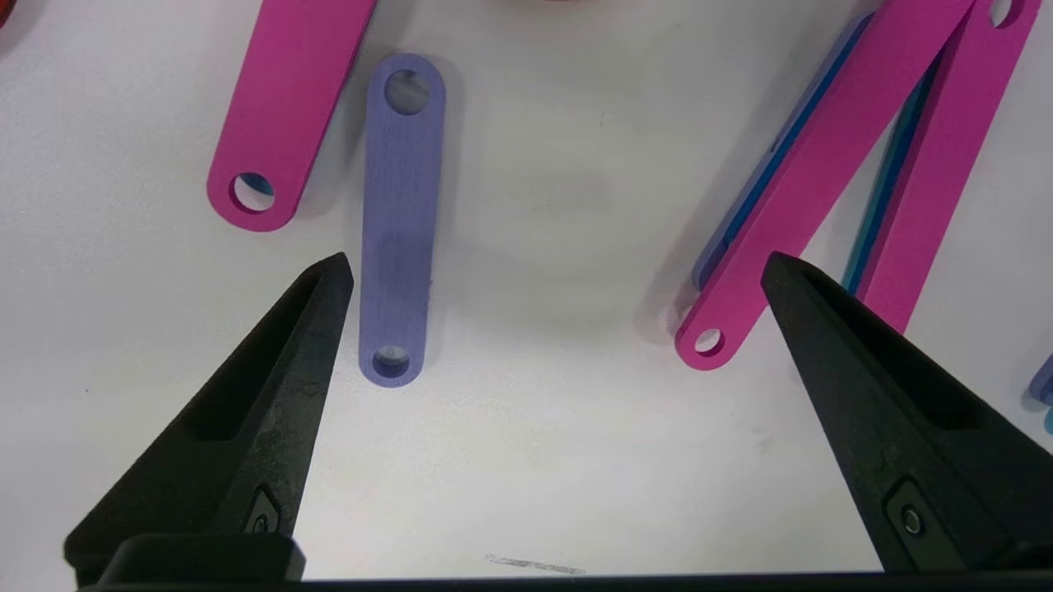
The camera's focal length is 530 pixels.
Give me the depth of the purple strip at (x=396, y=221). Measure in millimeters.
134
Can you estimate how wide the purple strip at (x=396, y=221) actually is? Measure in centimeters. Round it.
2
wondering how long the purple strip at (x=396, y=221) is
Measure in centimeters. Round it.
9
